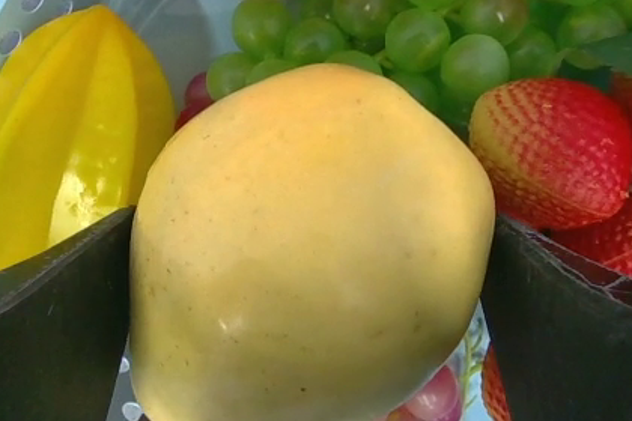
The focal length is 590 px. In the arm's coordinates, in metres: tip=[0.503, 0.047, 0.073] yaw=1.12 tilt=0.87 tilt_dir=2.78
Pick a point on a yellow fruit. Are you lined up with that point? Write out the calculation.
Yellow fruit: pixel (315, 229)
Spot straight below the gripper: (305, 215)
Error right in the picture ≈ 0.007 m
Error up in the picture ≈ 0.003 m
Picture right, in the arm's axes = (cos(yaw), sin(yaw)) = (cos(1.12), sin(1.12)) = (0.436, 0.900)
Picture up, in the arm's axes = (-sin(yaw), cos(yaw)) = (-0.900, 0.436)
Move = error right × picture right + error up × picture up = 0.007 × (0.436, 0.900) + 0.003 × (-0.900, 0.436) = (0.000, 0.008) m
Goal = tip + move = (0.503, 0.047) + (0.000, 0.008) = (0.503, 0.055) m
Distance to move = √(0.000² + 0.008²) = 0.008 m
Lined up (within 0.02 m)? 0.008 < 0.02, so yes
